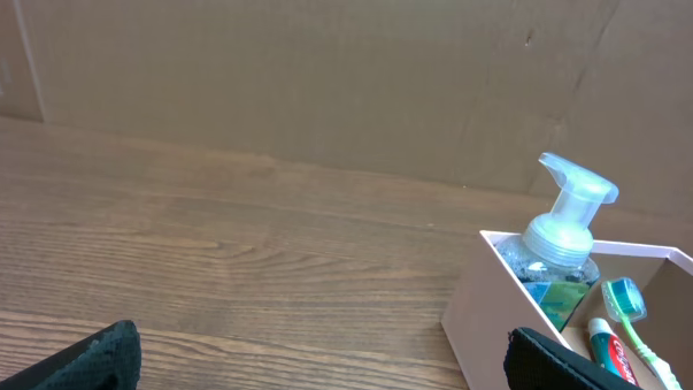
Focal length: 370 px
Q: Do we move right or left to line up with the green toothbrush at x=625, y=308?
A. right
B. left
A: A
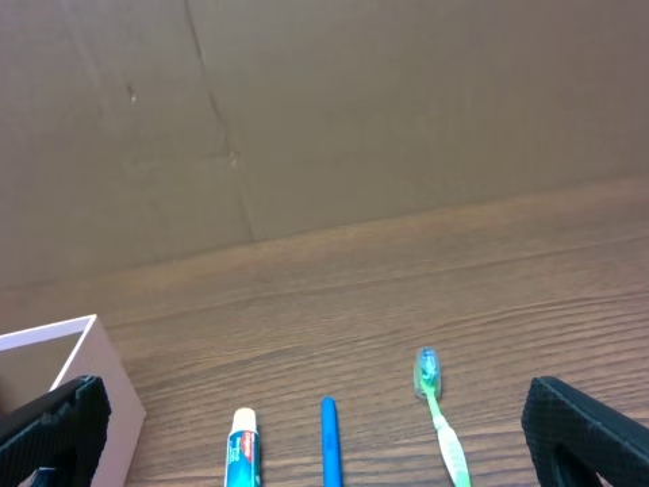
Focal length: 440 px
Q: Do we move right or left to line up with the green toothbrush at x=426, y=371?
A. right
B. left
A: A
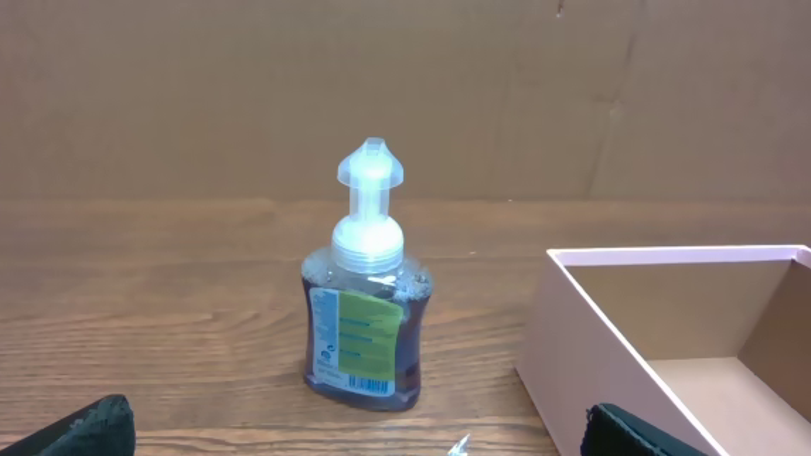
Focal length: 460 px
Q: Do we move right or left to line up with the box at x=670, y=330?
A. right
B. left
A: A
